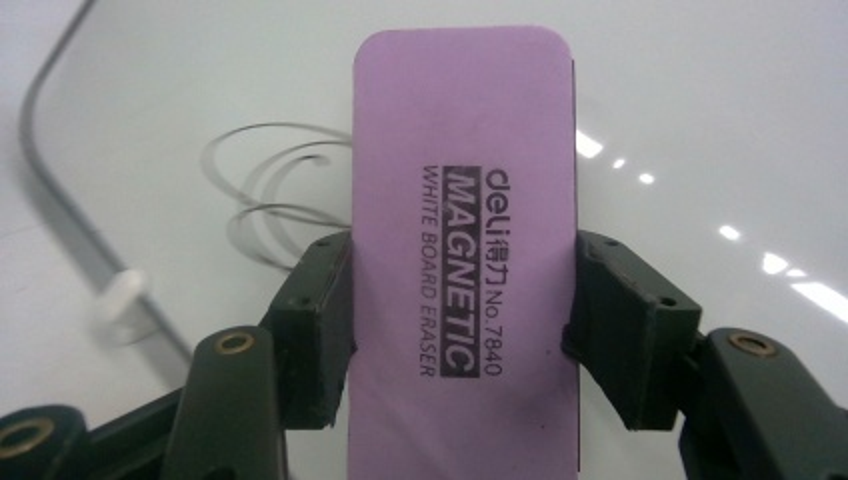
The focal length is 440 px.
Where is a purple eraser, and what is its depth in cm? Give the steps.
Position in the image: (463, 375)
Edge pixels: (354, 253), (572, 253)
Span in the image = 572 − 354 = 218 px
Real span ≈ 4.5 cm
Distance = focal length × real span / span in the image = 440 × 4.5 / 218 = 9.1 cm
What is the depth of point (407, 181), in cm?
8.9
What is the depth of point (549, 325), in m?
0.089
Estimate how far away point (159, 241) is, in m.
0.167
